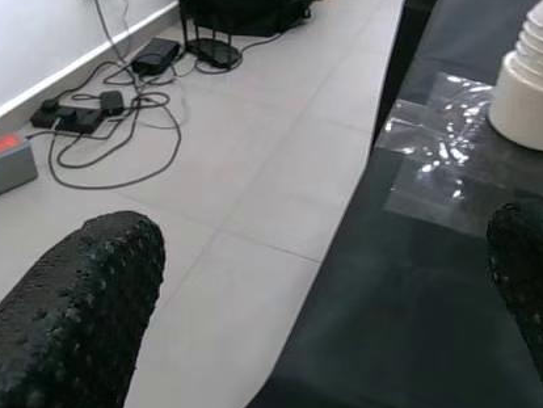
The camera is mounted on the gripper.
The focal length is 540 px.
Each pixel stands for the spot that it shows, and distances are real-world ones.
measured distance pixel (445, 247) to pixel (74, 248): 17.7 cm
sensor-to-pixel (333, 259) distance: 21.9 cm
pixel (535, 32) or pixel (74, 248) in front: Pixel (74, 248)
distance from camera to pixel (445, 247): 22.5 cm
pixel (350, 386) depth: 17.6 cm
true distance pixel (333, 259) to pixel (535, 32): 16.1 cm
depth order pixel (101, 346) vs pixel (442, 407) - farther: Pixel (442, 407)
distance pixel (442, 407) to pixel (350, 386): 2.9 cm
